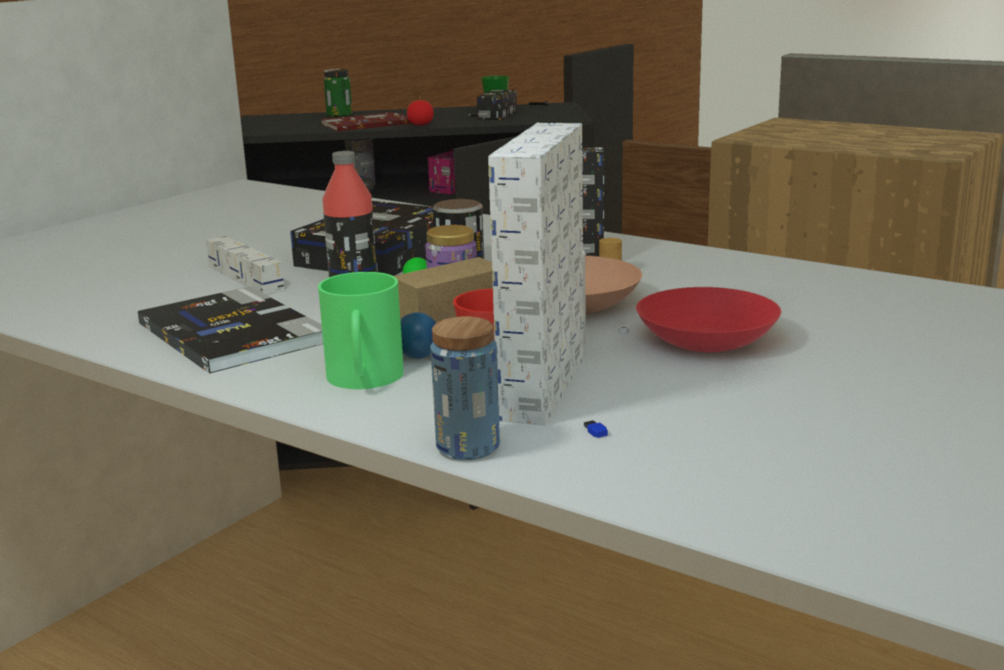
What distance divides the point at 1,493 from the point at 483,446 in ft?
4.41

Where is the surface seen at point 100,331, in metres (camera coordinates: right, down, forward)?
(-0.537, -0.005, 1.490)

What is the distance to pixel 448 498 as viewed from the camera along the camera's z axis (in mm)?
2642

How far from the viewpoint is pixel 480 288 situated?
4.714ft

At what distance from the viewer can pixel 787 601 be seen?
0.89 meters

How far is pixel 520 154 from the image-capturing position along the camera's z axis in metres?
1.08

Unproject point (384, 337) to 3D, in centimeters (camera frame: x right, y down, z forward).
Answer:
(-13.3, 0.3, 126.5)

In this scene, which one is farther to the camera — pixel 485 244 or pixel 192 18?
pixel 192 18

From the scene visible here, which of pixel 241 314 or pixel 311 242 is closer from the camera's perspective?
pixel 241 314

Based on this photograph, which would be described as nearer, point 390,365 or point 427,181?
point 390,365

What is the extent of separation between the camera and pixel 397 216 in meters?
1.80

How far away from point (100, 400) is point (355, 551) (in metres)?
0.63

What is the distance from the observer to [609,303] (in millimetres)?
1467

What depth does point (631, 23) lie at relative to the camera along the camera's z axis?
556.5 cm

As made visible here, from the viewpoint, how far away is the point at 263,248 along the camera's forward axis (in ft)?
6.11

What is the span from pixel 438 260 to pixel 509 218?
443 millimetres

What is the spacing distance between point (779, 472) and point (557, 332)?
0.919 ft
